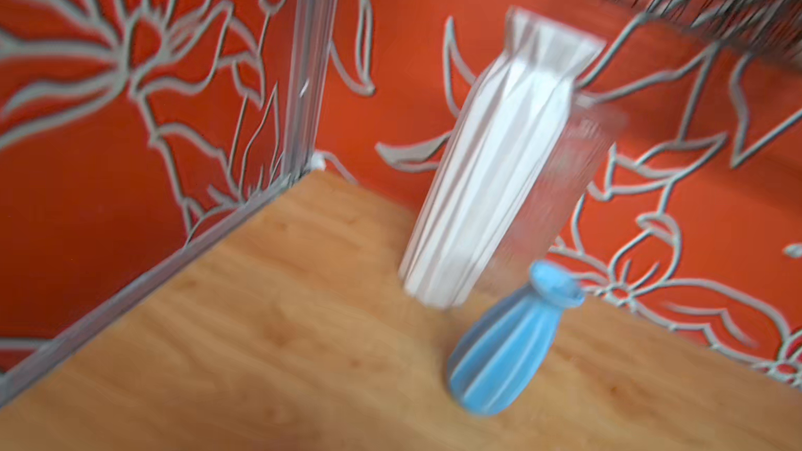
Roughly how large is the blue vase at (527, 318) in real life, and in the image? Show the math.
Actual span ≈ 12.4 cm
Edge pixels: (461, 404), (565, 270)
Span in pixels = √((565 − 461)² + (404 − 270)²) = 170 px
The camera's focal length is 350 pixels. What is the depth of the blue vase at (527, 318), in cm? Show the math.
Depth = focal length × actual span ÷ span in pixels = 350 × 12.4 ÷ 170 = 25.5 cm
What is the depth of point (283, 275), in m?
0.35
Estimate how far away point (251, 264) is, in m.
0.35
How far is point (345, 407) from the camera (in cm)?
26.6
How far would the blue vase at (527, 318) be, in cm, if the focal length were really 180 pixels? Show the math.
Depth = focal length × actual span ÷ span in pixels = 180 × 12.4 ÷ 170 = 13.1 cm
